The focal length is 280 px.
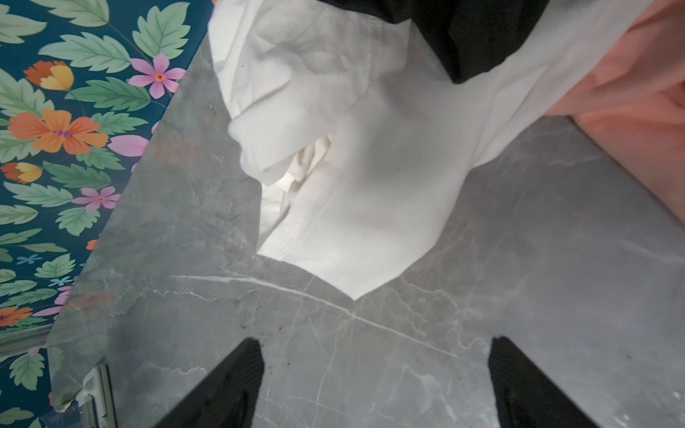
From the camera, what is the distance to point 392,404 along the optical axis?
0.185 meters

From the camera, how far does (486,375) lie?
149 millimetres

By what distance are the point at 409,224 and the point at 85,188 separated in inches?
21.61

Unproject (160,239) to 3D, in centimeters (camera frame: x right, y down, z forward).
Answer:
(-22.8, 2.8, 38.6)

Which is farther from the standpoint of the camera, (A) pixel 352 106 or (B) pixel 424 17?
(A) pixel 352 106

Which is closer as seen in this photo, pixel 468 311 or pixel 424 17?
pixel 424 17

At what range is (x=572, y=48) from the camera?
0.100 metres

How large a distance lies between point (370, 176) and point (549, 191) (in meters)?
0.090

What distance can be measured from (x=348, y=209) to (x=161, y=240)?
1.067ft

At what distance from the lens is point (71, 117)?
382 mm

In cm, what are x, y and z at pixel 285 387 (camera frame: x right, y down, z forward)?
(-4.5, 13.4, 24.7)

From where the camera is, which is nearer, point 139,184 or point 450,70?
point 450,70

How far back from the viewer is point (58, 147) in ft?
1.334

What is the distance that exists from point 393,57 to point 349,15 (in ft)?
0.096

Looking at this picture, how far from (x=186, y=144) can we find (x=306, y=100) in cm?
27.3

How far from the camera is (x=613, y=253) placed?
0.374 feet

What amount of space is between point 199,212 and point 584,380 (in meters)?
0.349

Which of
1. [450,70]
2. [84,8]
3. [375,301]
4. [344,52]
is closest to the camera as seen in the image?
[450,70]

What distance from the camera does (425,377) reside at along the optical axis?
0.559 ft

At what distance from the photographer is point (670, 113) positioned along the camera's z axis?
0.301ft

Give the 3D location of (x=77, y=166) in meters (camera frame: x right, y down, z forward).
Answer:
(-0.375, -0.067, 0.439)

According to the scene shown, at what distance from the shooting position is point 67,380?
603 mm

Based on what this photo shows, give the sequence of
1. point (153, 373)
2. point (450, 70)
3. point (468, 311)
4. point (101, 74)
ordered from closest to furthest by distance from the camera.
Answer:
point (450, 70), point (468, 311), point (101, 74), point (153, 373)
